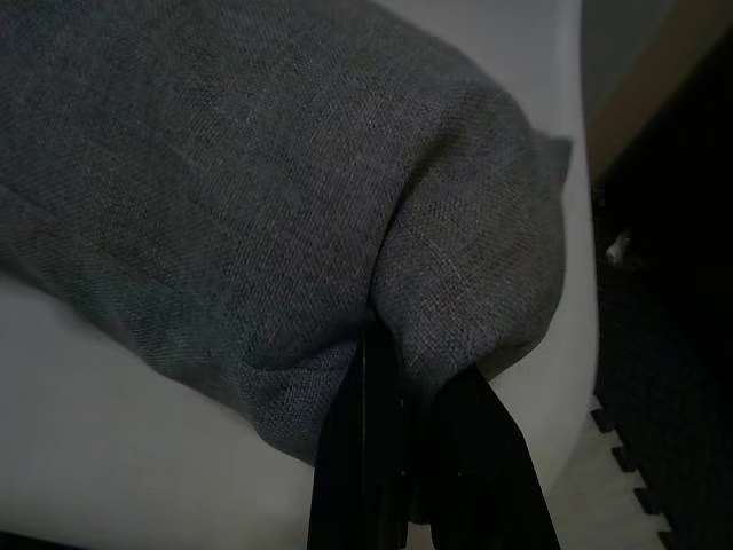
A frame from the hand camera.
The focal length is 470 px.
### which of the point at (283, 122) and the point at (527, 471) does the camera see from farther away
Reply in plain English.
In this photo, of the point at (283, 122) and the point at (527, 471), the more distant one is the point at (283, 122).

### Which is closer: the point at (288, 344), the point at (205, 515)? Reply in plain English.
Looking at the point at (288, 344) and the point at (205, 515), what sits nearer the lens is the point at (288, 344).

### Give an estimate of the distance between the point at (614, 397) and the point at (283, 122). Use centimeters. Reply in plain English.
The real-world distance between the point at (614, 397) and the point at (283, 122) is approximately 76.7 centimeters.

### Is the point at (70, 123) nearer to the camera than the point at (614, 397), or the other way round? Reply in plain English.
Measured from the camera, the closer of the point at (614, 397) and the point at (70, 123) is the point at (70, 123).

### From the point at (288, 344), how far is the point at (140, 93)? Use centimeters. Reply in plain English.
A straight line from the point at (288, 344) to the point at (140, 93) would be 6.7 centimeters long.

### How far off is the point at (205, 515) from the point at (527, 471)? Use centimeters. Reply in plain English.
The direct distance between the point at (527, 471) and the point at (205, 515) works out to 21.0 centimeters.

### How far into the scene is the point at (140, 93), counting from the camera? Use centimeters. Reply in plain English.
The distance between the lens and the point at (140, 93) is 10.5 centimeters.

